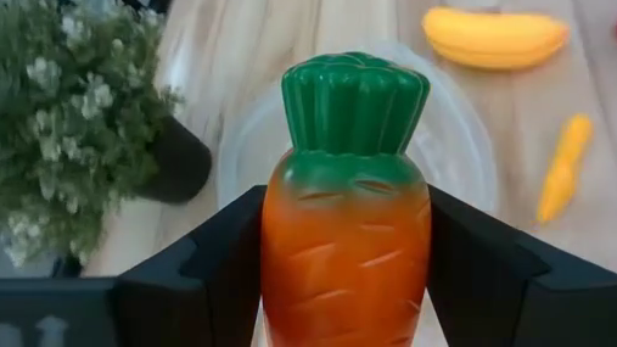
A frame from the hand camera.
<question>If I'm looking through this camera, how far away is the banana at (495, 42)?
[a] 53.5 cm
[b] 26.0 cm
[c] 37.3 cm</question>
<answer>[b]</answer>
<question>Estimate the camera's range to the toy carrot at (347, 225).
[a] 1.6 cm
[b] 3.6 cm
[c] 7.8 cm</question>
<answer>[c]</answer>
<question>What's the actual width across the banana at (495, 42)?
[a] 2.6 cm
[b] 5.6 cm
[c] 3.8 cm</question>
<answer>[c]</answer>
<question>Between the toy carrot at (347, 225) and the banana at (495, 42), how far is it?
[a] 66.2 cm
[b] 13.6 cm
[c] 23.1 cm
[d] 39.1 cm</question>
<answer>[c]</answer>
